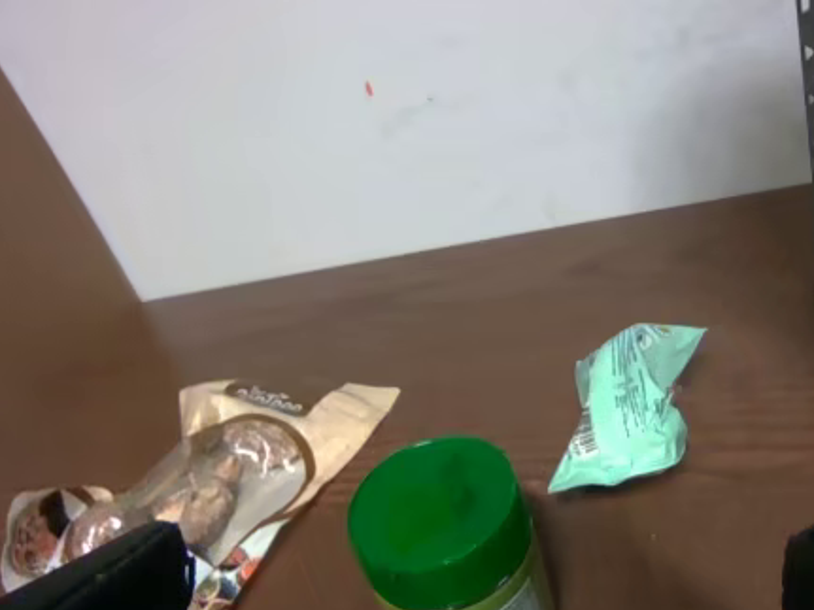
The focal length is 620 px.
> If this photo were rotated 360 degrees, which side would the mint packet at 627,440 be on, left or right?
A. right
B. left
A
> If the arm picks up the green-lidded jar at 444,541 and sets it down on the mint packet at 627,440, is its sideways motion in the image leftward?
A. no
B. yes
A
